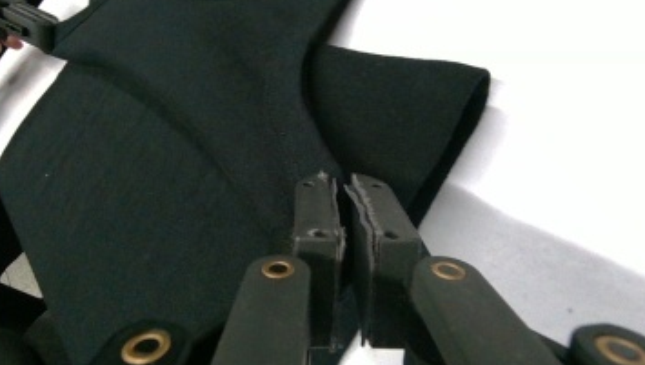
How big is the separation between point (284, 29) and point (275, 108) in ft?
0.166

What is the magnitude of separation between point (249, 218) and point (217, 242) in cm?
2.0

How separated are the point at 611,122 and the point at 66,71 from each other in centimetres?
40.2

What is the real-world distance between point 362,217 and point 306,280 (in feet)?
0.083

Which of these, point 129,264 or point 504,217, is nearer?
point 504,217

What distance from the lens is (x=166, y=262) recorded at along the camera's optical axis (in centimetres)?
18.5

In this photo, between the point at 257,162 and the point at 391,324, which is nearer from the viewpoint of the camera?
the point at 391,324

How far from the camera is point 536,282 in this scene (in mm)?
111

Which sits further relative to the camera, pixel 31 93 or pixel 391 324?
pixel 31 93

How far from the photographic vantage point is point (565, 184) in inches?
4.61

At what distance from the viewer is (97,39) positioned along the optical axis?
0.303 m

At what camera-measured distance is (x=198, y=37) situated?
239 millimetres

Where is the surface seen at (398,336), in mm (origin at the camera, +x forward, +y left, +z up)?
(78, -15, -30)

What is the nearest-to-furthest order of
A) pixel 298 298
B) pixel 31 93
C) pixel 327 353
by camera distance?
1. pixel 298 298
2. pixel 327 353
3. pixel 31 93

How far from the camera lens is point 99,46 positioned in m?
0.297

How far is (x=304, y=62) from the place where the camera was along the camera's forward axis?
188 millimetres

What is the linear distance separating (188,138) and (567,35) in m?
0.175

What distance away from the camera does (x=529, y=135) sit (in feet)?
0.418

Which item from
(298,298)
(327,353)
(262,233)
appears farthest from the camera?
(262,233)

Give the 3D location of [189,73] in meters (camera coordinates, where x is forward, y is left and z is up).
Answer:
(0.228, 0.079, 0.065)

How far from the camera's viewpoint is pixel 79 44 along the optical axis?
12.40 inches

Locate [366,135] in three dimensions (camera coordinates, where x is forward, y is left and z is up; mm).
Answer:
(154, -17, 18)

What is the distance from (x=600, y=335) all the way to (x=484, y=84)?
98 mm
